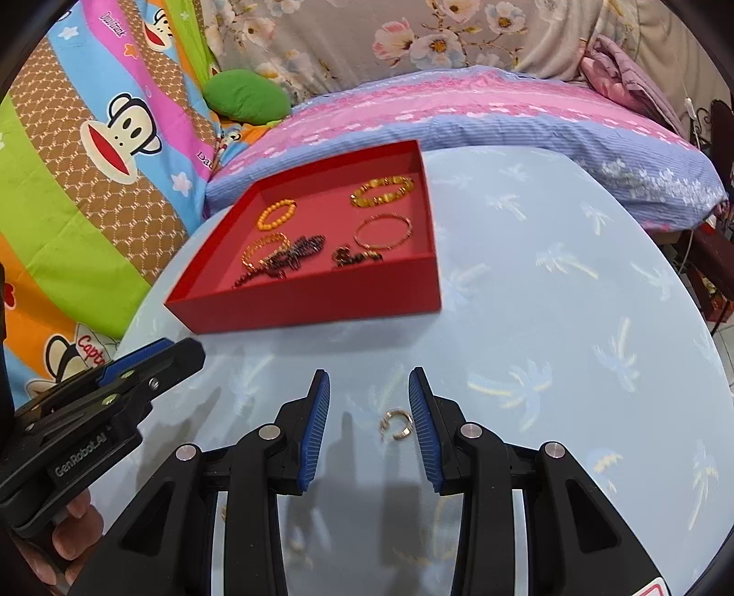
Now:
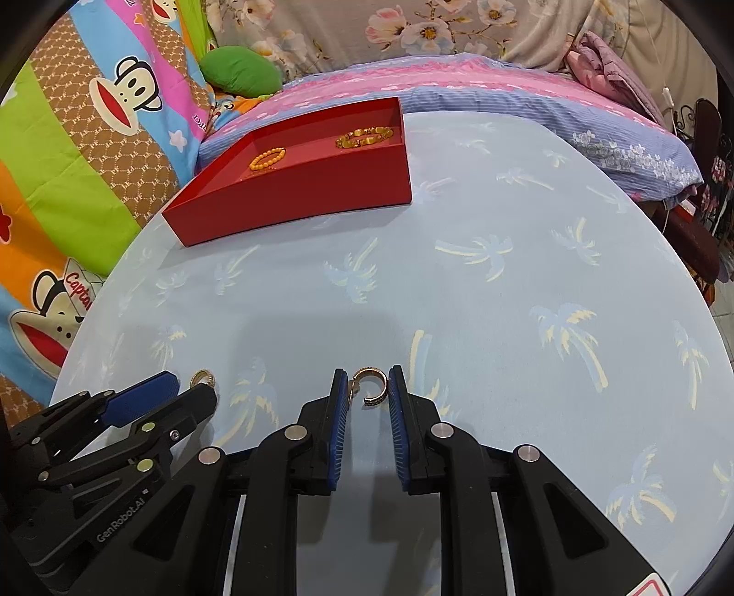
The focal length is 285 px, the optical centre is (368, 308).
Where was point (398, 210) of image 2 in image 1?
[426, 321]
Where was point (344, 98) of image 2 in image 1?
[356, 132]
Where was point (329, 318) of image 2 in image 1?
[355, 469]
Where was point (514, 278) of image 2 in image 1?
[548, 422]
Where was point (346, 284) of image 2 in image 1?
[371, 429]
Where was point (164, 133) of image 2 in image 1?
[166, 177]
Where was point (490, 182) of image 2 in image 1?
[528, 270]
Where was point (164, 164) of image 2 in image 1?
[169, 213]
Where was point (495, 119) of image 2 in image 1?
[523, 159]
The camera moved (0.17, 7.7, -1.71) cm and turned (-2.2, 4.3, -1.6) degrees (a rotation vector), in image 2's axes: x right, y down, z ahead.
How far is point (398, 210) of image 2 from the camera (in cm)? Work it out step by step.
Same point in image 1: (426, 321)
Lens distortion: small
With the camera's turn undone = (426, 321) rotated by (2.2, -4.3, 1.6) degrees = (404, 311)
Parallax in y = 311 - 210 = 101 px
Pixels from centre = 311 - 308 = 3 px
Depth = (focal length × move down - pixels from centre × move ahead) / parallax = (285 × 7.7 - 3 × (-1.71)) / 101 = (2194.5 - (-5.13)) / 101 = 2199.63 / 101 = 21.8 cm
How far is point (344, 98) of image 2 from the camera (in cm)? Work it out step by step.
Same point in image 1: (356, 132)
Lens distortion: too large to triangulate
Estimated depth ≈ 45.3 cm
